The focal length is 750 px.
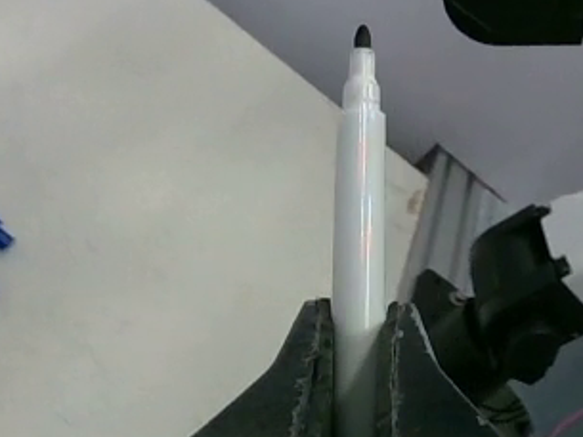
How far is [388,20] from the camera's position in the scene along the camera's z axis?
70.9cm

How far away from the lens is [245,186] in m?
0.567

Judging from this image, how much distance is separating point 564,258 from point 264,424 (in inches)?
14.67

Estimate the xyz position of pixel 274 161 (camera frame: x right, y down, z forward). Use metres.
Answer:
(-0.012, -0.046, 0.604)

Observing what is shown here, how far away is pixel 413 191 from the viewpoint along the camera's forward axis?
700 millimetres

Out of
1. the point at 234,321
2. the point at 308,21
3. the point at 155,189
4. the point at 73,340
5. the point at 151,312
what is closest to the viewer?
the point at 73,340

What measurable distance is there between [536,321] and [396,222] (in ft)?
0.763

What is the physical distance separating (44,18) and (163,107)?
10.0 centimetres

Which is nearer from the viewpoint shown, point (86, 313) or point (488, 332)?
point (86, 313)

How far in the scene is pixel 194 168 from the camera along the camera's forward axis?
54.5cm

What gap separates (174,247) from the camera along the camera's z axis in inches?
19.34

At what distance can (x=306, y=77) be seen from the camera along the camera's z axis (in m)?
0.765

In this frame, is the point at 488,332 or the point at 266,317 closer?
the point at 488,332

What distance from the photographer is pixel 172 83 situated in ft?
1.939

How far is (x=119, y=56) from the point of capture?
1.884ft

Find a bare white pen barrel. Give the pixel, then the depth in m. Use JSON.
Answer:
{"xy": [360, 184], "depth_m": 0.142}

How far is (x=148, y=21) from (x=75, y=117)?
147mm

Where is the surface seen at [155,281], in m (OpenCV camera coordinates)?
(-0.079, 0.037, 0.465)
